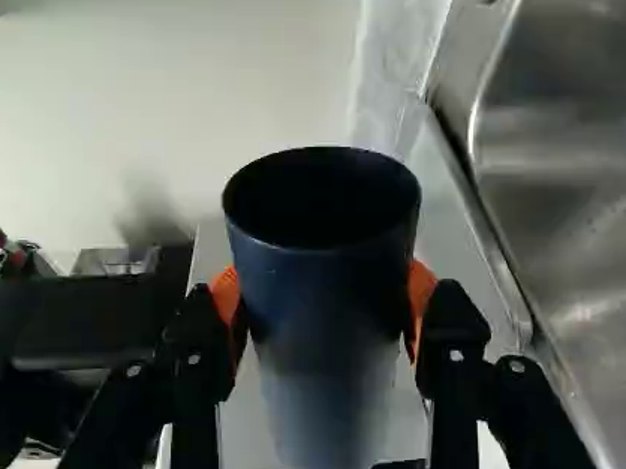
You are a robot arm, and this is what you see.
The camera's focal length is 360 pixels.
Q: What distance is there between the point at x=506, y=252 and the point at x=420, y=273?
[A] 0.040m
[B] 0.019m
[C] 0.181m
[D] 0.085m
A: C
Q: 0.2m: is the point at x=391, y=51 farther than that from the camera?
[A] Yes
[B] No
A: A
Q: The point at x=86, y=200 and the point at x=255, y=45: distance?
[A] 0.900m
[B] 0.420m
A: B
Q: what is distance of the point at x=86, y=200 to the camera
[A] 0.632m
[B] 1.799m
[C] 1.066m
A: A
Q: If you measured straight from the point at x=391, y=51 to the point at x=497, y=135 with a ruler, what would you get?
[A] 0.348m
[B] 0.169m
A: B
